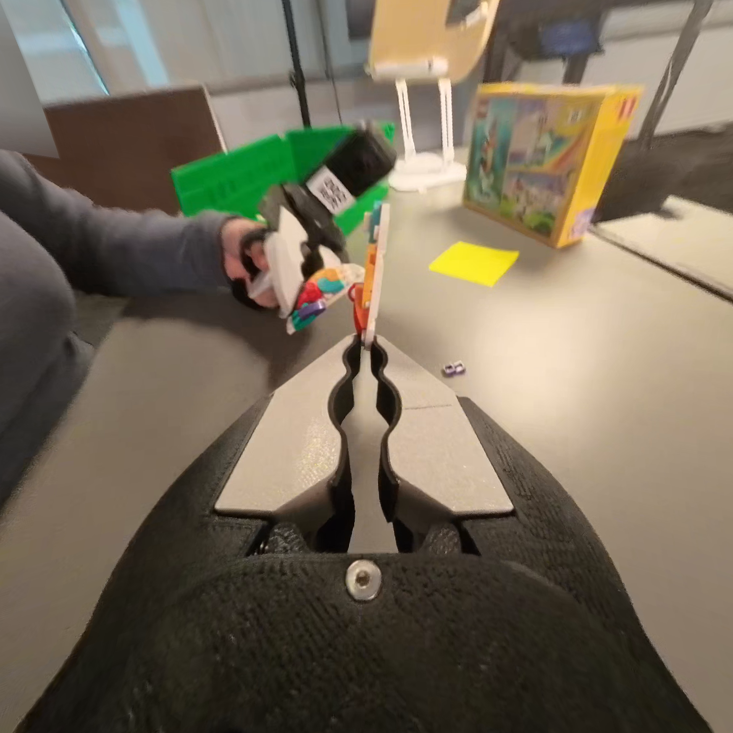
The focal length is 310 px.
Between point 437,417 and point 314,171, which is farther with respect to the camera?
point 314,171

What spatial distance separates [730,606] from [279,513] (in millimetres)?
204

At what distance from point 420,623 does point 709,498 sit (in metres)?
0.21

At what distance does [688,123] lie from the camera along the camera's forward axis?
9.866ft

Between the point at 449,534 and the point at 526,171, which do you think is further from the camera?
the point at 526,171

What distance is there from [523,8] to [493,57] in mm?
155

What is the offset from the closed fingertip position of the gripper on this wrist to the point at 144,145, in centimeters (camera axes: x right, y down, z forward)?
(-162.0, -159.5, 208.7)

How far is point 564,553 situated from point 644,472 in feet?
0.57

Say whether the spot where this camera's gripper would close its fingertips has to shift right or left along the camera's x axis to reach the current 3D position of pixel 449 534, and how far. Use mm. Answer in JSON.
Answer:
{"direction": "right", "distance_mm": 16}

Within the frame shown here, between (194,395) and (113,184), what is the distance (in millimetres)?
3060

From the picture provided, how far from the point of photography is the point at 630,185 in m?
0.43

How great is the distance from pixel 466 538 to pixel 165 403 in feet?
0.86

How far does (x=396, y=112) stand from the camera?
2.50m

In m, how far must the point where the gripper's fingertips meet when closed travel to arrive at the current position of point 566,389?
0.17

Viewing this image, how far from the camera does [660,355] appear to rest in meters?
0.24

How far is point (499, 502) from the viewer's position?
0.216ft

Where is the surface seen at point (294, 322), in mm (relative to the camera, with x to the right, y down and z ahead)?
(-44, -27, 190)

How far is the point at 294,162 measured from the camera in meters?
0.58

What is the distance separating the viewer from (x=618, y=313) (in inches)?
10.90

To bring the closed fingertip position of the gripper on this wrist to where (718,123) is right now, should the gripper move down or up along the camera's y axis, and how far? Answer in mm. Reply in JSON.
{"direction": "up", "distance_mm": 2431}

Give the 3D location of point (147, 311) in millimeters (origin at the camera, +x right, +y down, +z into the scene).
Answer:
(-250, -62, 350)

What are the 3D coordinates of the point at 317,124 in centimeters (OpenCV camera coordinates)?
(-38.8, -192.6, 244.9)

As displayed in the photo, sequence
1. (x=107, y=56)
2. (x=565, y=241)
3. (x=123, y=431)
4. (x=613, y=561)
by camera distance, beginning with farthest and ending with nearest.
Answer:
(x=107, y=56)
(x=565, y=241)
(x=123, y=431)
(x=613, y=561)

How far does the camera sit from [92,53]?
6.706 ft

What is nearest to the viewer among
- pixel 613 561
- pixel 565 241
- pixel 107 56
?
pixel 613 561

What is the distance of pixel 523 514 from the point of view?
0.209ft

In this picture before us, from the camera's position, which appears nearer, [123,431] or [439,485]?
[439,485]
